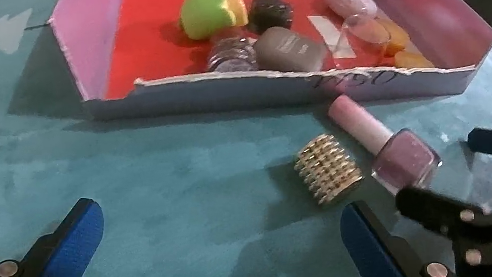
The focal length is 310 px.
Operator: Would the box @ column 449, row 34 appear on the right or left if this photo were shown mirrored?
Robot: left
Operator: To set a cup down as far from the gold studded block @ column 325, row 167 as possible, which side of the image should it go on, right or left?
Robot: left
